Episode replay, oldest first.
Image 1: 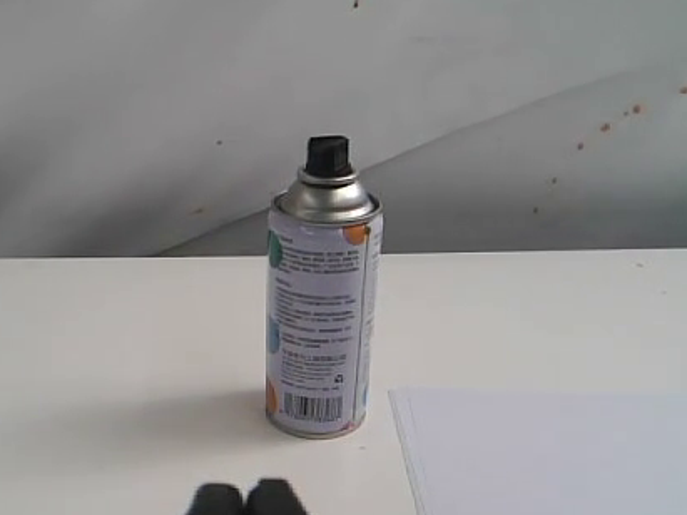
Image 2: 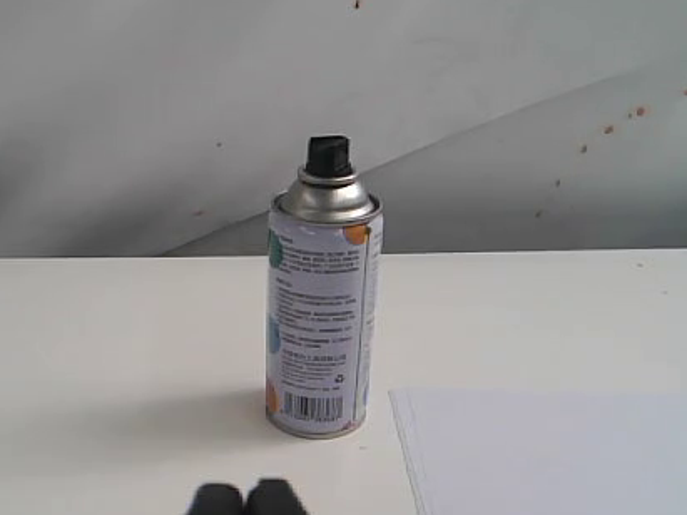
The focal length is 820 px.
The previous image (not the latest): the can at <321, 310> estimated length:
17 centimetres.
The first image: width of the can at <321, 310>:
6 centimetres.
